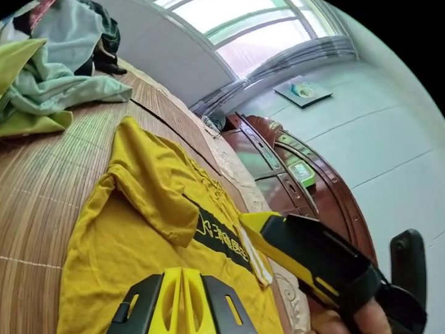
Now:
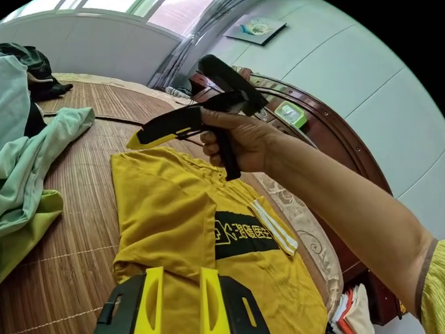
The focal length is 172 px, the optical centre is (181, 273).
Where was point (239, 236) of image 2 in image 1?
[215, 236]
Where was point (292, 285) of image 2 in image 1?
[257, 309]
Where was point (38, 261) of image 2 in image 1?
[23, 147]
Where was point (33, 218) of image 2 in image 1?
[42, 116]
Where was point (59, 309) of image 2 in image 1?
[11, 181]
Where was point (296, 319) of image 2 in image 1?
out of view
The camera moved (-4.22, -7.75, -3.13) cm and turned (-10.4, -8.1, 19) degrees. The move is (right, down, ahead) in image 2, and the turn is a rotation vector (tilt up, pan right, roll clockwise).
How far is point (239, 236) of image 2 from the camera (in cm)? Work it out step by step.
Same point in image 1: (215, 236)
Lens distortion: small
With the camera's turn undone = (215, 236) rotated by (10.4, 8.1, -19) degrees = (223, 186)
Shift in y = 186 - 236 = -50 px
Pixels from centre = 186 - 273 = -87 px
Depth = (focal length * move down - pixels from centre * move ahead) / shift = (172 * (-7.75) - (-87) * (-3.13)) / (-50) = (-1333 - 272.31) / (-50) = -1605.31 / (-50) = 32.1 cm
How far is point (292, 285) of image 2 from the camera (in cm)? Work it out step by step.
Same point in image 1: (257, 309)
Lens distortion: too large to triangulate
Estimated depth ≈ 35.8 cm
